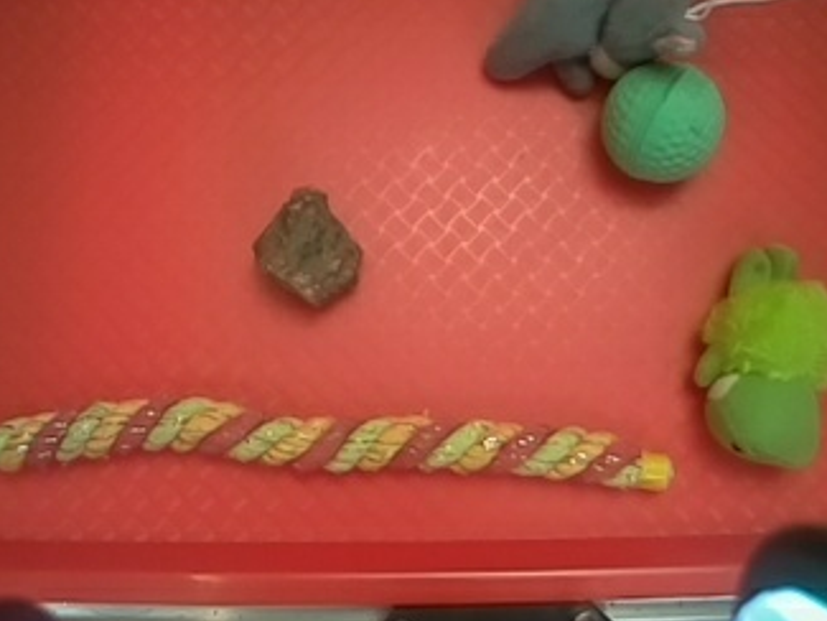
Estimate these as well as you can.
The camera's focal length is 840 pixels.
Prompt: Reading across the image the way English is read, which one comes later, the green plush turtle at 772,360 or the grey plush animal at 606,8?
Response: the green plush turtle

Prompt: From the viewpoint of someone standing in front of the camera but facing toward the lens, on which side, left or right, does the green plush turtle at 772,360 sit relative to the grey plush animal at 606,8?
Response: left

Prompt: Is the green knitted ball at 662,120 lost if only the left half of the frame is kept?
Response: yes

